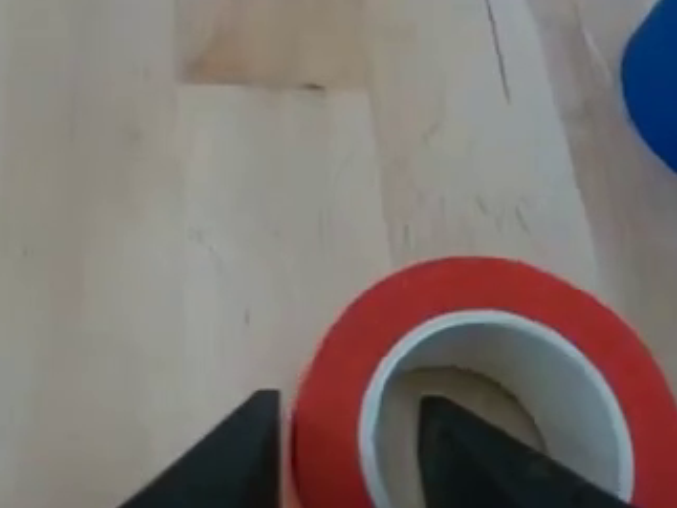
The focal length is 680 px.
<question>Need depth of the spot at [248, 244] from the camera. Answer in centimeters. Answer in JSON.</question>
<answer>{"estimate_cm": 13.6}</answer>
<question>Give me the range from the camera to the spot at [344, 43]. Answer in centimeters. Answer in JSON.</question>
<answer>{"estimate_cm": 16.4}</answer>
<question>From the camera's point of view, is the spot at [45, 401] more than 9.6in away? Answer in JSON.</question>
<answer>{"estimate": false}</answer>
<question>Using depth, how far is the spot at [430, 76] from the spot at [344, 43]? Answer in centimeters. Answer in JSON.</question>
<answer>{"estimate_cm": 2.2}</answer>
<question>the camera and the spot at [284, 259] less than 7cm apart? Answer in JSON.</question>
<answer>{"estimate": false}</answer>
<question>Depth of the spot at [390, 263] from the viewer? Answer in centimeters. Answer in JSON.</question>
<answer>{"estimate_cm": 14.0}</answer>
